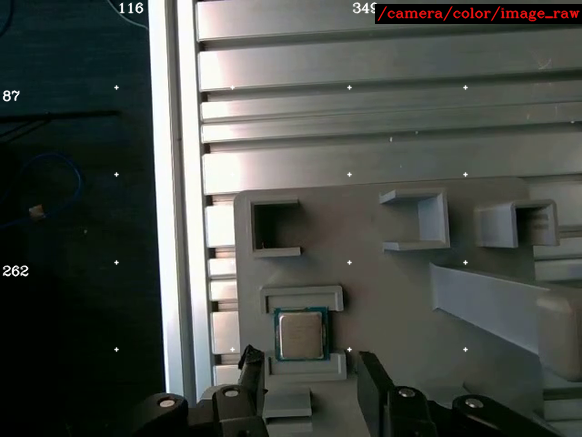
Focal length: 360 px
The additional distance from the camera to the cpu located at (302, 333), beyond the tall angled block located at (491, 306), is 6.2 centimetres.
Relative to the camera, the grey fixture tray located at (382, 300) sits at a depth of 26.1 centimetres.
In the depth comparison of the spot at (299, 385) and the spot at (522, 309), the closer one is the spot at (522, 309).
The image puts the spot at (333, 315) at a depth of 26.1 centimetres.
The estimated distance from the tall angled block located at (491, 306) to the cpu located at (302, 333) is 11.9 centimetres.
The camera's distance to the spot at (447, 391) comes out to 25.2 centimetres.
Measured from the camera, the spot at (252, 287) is 26.3 centimetres away.
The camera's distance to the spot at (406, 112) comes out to 27.2 centimetres.
